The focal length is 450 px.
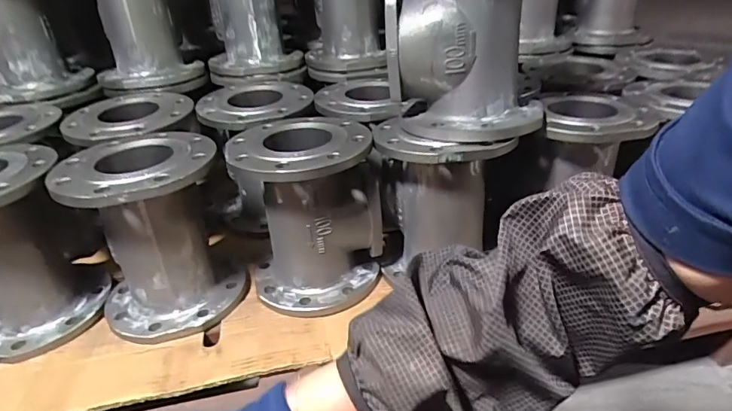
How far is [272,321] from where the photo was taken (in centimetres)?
69.0

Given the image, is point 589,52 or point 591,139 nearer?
point 591,139

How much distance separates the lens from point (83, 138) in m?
0.709

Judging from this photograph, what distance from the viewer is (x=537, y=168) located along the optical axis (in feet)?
2.436

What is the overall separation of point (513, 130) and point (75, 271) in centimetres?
70.3

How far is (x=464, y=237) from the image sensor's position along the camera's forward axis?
0.739m

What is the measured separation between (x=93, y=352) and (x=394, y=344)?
0.550 meters

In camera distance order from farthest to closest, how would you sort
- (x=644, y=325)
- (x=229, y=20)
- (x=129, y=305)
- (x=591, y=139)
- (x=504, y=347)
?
(x=229, y=20) → (x=129, y=305) → (x=591, y=139) → (x=504, y=347) → (x=644, y=325)

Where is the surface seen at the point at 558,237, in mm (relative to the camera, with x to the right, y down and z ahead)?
(105, 17, 247)

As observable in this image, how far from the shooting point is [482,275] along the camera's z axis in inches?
11.52

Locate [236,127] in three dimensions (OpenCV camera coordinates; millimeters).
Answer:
(-220, -132, 765)

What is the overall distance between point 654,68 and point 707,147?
33.40 inches

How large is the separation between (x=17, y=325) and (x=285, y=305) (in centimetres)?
38.0

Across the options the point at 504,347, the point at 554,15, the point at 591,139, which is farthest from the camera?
the point at 554,15

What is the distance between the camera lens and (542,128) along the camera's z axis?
25.39 inches

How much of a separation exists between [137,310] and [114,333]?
0.043 m

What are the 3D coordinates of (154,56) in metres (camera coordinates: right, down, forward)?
(-0.443, -0.311, 0.945)

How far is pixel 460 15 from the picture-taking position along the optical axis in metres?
0.567

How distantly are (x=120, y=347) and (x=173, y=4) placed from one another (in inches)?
35.42

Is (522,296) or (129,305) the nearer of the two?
(522,296)

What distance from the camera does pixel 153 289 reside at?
66.3cm

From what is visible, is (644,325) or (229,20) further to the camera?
(229,20)

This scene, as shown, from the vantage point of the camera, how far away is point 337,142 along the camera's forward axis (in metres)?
0.634
